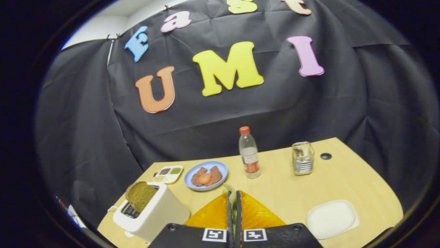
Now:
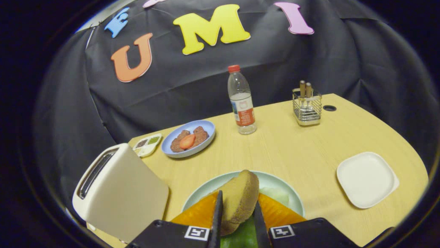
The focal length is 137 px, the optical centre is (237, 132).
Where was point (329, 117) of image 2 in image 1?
[321, 167]
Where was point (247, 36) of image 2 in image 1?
[261, 80]
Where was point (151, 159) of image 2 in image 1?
[174, 187]
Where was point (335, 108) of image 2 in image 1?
[330, 156]
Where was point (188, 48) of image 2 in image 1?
[207, 89]
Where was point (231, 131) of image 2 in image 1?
[239, 173]
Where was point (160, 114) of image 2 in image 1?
[181, 146]
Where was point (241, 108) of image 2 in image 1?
[248, 162]
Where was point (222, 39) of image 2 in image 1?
[238, 83]
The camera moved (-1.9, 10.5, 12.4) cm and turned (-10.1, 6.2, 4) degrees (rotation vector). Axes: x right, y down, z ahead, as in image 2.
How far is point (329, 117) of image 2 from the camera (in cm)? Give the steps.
In image 1: (321, 167)
Lens distortion: too large to triangulate
Estimated depth ≈ 40.8 cm
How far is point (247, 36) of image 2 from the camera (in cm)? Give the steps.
In image 1: (261, 80)
Lens distortion: too large to triangulate
Estimated depth ≈ 52.1 cm
